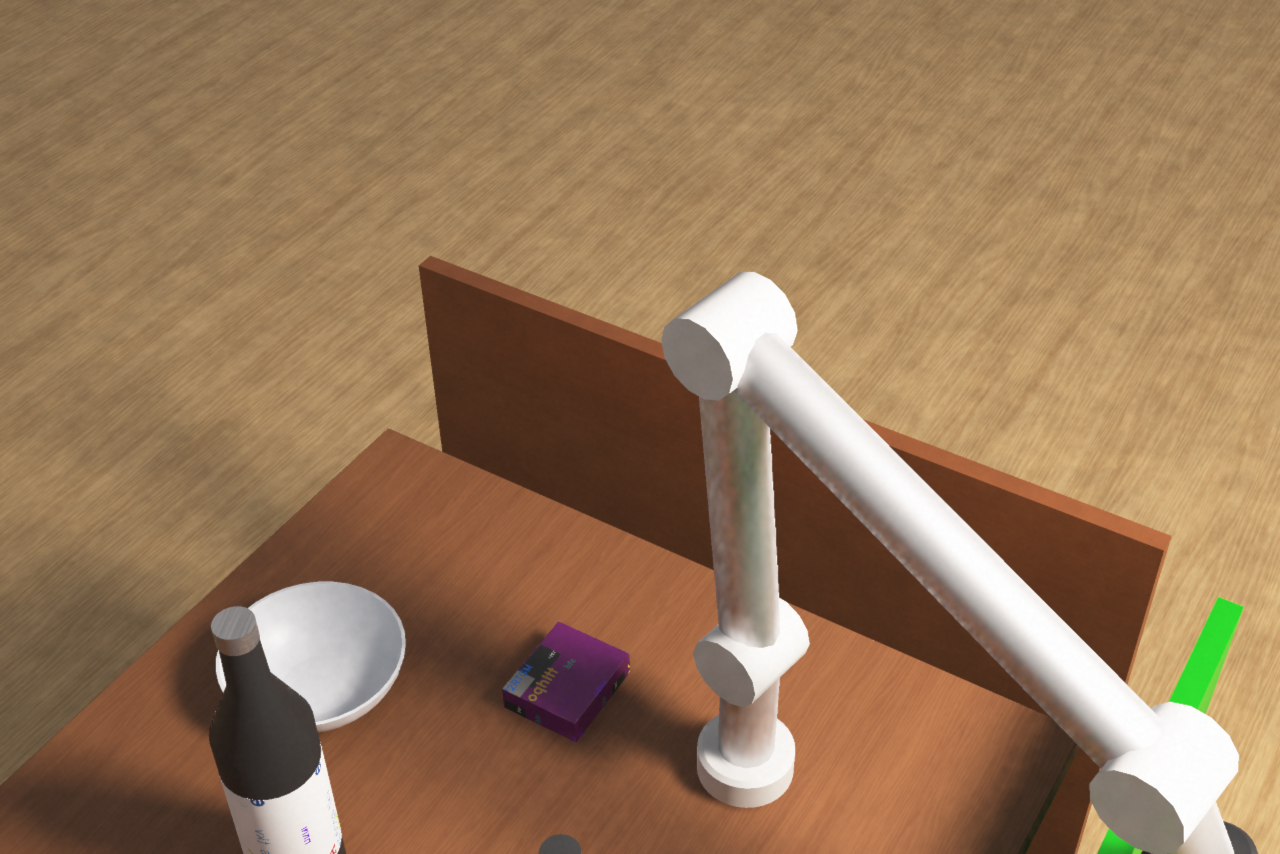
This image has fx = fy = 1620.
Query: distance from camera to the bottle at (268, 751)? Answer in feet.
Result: Roughly 3.8 feet
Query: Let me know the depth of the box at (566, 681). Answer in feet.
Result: Roughly 4.6 feet
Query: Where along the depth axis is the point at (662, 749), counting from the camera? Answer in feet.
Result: Roughly 4.6 feet
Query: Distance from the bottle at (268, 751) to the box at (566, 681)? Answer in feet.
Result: Roughly 1.1 feet
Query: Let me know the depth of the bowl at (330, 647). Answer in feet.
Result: Roughly 4.8 feet
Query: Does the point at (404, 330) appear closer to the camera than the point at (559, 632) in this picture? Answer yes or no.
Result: No
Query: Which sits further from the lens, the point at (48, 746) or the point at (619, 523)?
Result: The point at (619, 523)
